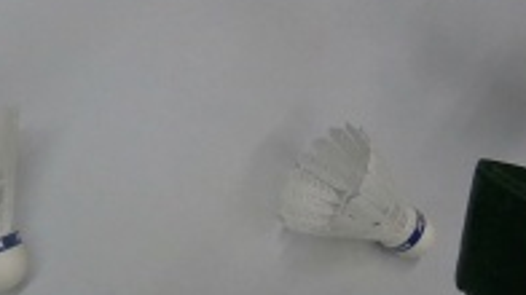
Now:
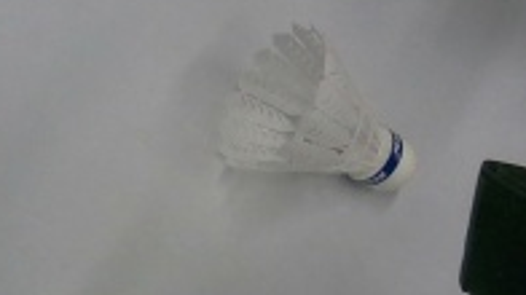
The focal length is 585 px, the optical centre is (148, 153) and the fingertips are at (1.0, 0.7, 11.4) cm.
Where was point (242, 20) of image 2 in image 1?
[304, 112]
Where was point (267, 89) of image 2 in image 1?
[320, 168]
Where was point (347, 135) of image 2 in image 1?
[381, 213]
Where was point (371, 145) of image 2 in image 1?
[399, 221]
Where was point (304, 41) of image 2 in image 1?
[353, 135]
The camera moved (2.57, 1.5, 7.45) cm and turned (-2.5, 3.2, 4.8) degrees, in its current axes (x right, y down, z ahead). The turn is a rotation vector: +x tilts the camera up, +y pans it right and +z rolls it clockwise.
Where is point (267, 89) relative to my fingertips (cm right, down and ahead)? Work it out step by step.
Same point in image 1: (320, 168)
Lens distortion: small
Corrected for the turn = (320, 168) rotated by (2.5, -3.2, -4.8) degrees = (285, 130)
Shift in y = 130 − 89 = 41 px
Pixels from centre = 130 − 153 = -23 px
Depth = (focal length × move down − pixels from centre × move ahead) / shift = (585 × 1.5 − (-23) × 7.45) / 41 = (877.5 − (-171.35)) / 41 = 1048.85 / 41 = 25.6 cm
Right of the camera = (x − centre x) × depth / focal length = (267 − 148) × 25.6 / 585 = 5.2 cm
Down from the camera = (y − centre y) × depth / focal length = (89 − 153) × 25.6 / 585 = -2.8 cm
From the fingertips = (right, down, depth) − fingertips = (5.2, -2.8, 25.6) − (1.0, 0.7, 11.4) = (4.2, -3.5, 14.2) cm
Between the fingers? no
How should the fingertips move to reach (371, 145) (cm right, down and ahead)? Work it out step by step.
Same point in image 1: (399, 221)
Lens distortion: small
Corrected for the turn = (399, 221) rotated by (2.5, -3.2, -4.8) degrees = (364, 175)
Shift in y = 175 − 145 = 30 px
Pixels from centre = 175 − 153 = 22 px
Depth = (focal length × move down − pixels from centre × move ahead) / shift = (585 × 1.5 − 22 × 7.45) / 30 = (877.5 − 163.9) / 30 = 713.6 / 30 = 23.8 cm
Right of the camera = (x − centre x) × depth / focal length = (371 − 148) × 23.8 / 585 = 9.1 cm
Down from the camera = (y − centre y) × depth / focal length = (145 − 153) × 23.8 / 585 = -0.3 cm
From the fingertips = (right, down, depth) − fingertips = (9.1, -0.3, 23.8) − (1.0, 0.7, 11.4) = (8.1, -1.0, 12.4) cm
Between the fingers? no
